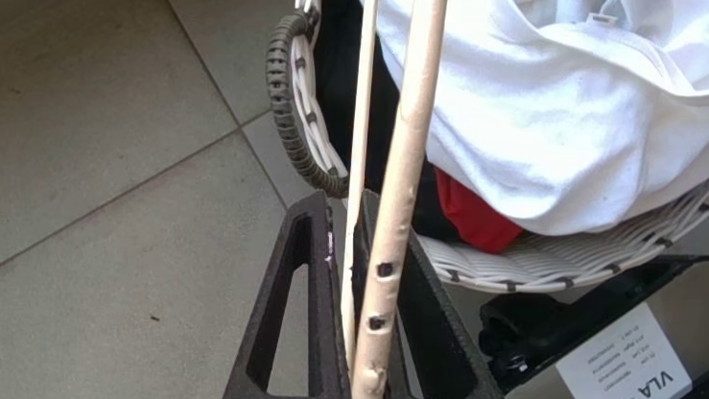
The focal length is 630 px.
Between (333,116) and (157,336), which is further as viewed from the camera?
(157,336)

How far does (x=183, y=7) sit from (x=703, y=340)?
0.68 metres

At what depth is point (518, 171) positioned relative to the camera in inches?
17.26

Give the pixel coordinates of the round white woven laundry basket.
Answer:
(535, 260)

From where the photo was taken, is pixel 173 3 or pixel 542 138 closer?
pixel 542 138

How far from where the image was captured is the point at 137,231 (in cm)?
75.1

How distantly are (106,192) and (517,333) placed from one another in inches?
19.91

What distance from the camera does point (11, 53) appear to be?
730mm

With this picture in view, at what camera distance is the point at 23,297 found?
72.1 centimetres

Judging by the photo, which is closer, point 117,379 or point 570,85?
point 570,85

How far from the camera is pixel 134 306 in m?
0.75

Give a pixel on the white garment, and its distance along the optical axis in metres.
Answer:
[584, 77], 0.420 metres

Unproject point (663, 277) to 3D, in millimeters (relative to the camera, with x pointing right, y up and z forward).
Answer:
(287, -75, 613)

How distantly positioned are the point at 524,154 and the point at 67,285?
0.57 metres

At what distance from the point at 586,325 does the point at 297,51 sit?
14.77 inches

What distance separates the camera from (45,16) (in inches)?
29.10

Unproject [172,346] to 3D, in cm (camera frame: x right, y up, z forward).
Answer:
(-22.8, -18.4, 75.3)

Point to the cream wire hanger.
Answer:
(415, 95)

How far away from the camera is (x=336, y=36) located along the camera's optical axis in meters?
0.50

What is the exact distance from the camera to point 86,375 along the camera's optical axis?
731mm
